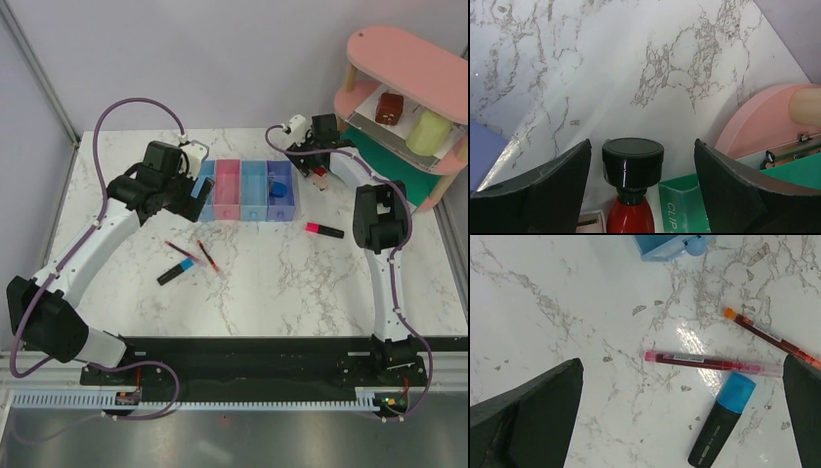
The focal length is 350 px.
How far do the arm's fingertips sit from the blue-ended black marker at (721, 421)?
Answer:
0.206 metres.
